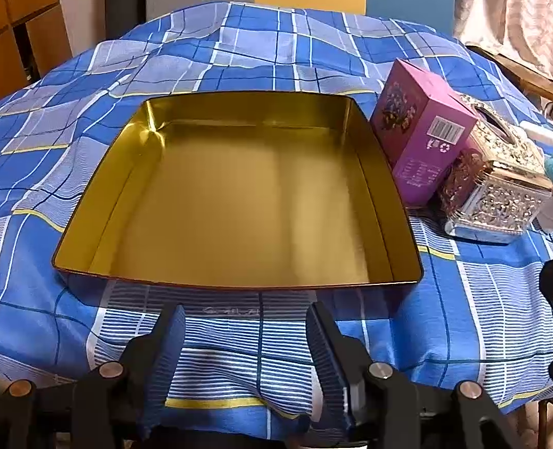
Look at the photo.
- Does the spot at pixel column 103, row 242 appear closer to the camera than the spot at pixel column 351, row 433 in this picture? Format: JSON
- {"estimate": false}
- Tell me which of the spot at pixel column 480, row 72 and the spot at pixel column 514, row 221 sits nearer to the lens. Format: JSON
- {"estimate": "spot at pixel column 514, row 221"}
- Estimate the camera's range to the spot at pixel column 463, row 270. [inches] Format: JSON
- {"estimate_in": 11}
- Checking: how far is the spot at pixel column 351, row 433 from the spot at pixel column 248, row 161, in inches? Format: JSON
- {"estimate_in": 13}
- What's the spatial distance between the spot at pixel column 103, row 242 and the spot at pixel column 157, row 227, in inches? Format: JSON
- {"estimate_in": 2}
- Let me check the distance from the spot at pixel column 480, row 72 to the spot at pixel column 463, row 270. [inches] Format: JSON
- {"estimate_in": 25}
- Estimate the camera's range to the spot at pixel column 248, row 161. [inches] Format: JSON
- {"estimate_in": 14}
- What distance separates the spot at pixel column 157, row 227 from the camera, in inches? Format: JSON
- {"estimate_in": 11}
